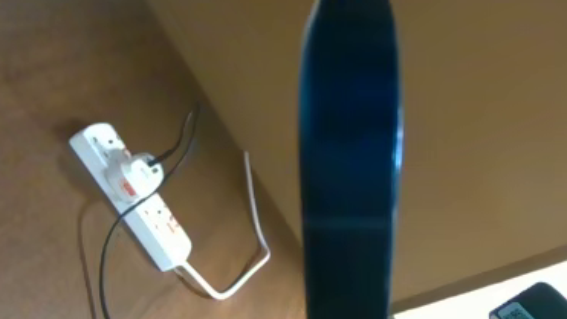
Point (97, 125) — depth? The camera is 25.9in from point (97, 125).
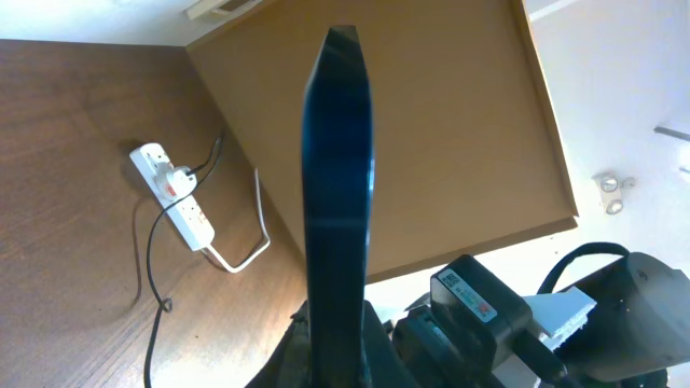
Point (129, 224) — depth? The camera is 21.0in from point (129, 224).
